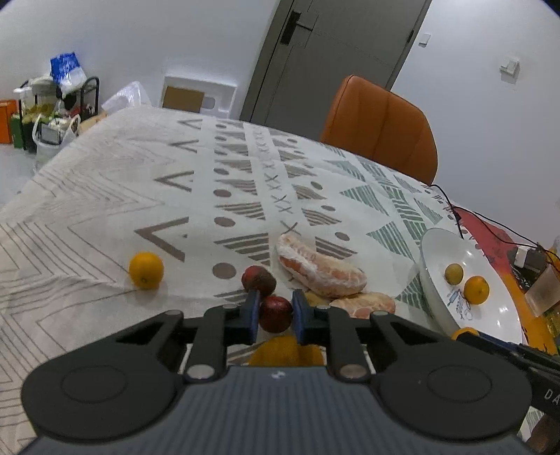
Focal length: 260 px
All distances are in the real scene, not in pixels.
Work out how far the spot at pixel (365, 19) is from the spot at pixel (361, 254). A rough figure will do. Around 65 inches.
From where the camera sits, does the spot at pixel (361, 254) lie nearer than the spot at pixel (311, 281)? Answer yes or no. No.
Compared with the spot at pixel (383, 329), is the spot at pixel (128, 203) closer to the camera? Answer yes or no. No.
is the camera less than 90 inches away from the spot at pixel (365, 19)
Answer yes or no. Yes.
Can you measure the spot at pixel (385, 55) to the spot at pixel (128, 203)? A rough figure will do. Around 70 inches.
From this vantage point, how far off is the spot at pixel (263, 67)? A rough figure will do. Around 52 inches.
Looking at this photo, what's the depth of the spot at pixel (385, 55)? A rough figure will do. Around 51 inches.
